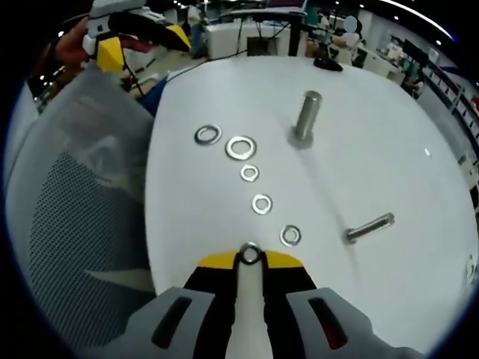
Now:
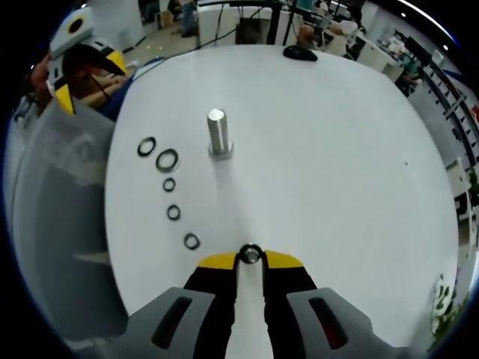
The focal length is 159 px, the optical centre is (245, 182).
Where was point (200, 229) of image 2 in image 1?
[298, 219]
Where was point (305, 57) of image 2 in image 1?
[332, 67]
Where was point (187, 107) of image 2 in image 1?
[245, 101]
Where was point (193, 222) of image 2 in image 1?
[287, 212]
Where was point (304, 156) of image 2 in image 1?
[365, 147]
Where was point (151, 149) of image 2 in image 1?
[214, 137]
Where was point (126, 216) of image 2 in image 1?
[184, 214]
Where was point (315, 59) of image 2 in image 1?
[341, 69]
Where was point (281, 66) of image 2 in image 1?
[316, 74]
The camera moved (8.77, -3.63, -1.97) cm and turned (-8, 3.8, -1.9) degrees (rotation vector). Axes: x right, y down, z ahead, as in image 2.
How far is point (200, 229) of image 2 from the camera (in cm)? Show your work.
In image 1: (298, 219)
Lens distortion: small
With the camera's turn undone = (298, 219) rotated by (8, -3.8, 1.9) degrees = (285, 197)
Parallax in x = 285 - 200 = 85 px
Pixels from centre = 285 - 245 = 40 px
Depth = (focal length · move right - pixels from centre · move ahead) / parallax = (159 · 8.77 - 40 · (-1.97)) / 85 = (1394.43 - (-78.8)) / 85 = 1473.23 / 85 = 17.3 cm
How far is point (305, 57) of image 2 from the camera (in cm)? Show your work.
In image 1: (332, 67)
Lens distortion: too large to triangulate
Depth ≈ 32.0 cm
